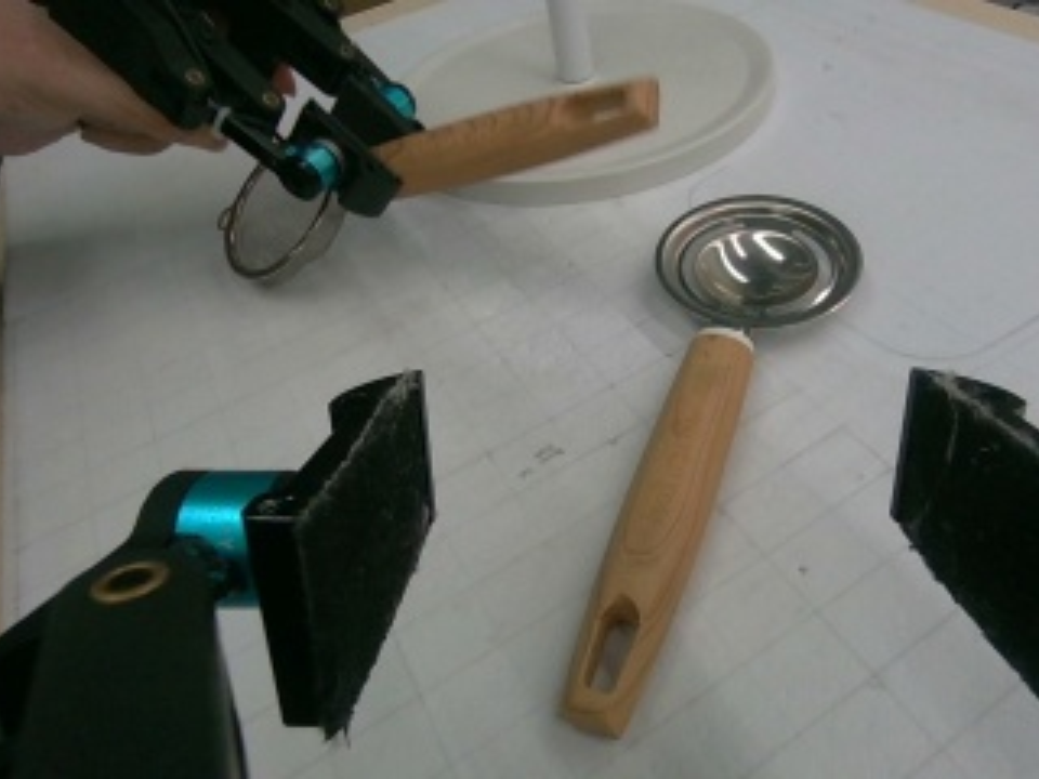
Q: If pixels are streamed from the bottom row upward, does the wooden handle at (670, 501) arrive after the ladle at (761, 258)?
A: no
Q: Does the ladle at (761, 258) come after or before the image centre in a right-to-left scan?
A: before
